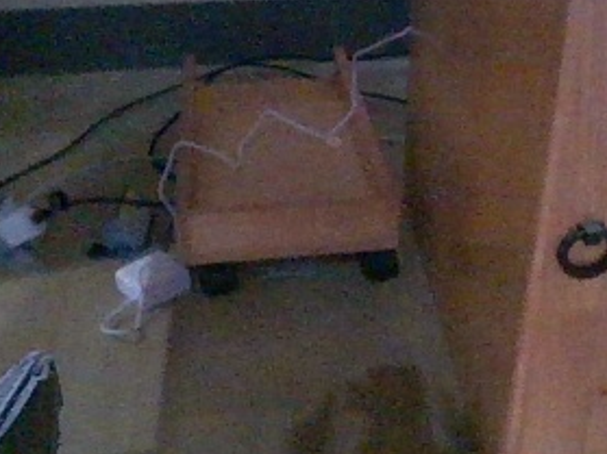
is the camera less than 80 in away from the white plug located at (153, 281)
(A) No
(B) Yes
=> (B)
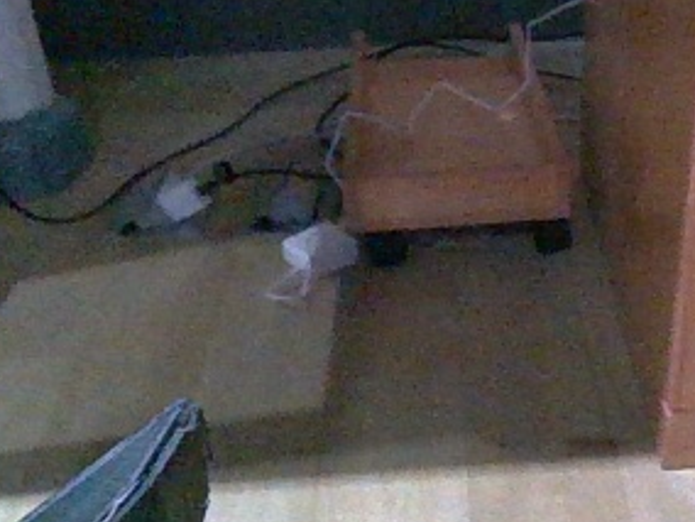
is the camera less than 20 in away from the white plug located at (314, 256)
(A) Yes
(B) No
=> (B)
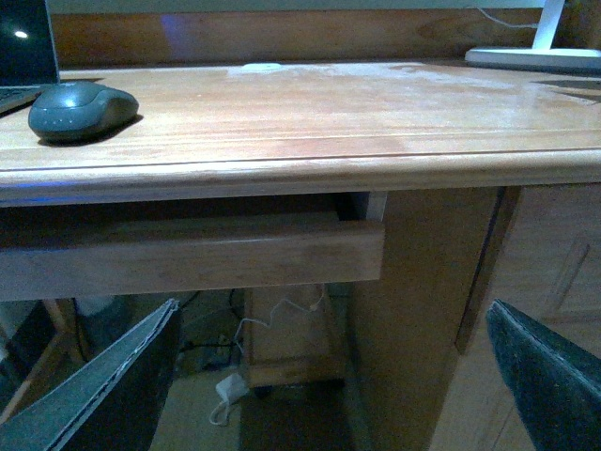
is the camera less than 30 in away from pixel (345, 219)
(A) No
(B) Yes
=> (B)
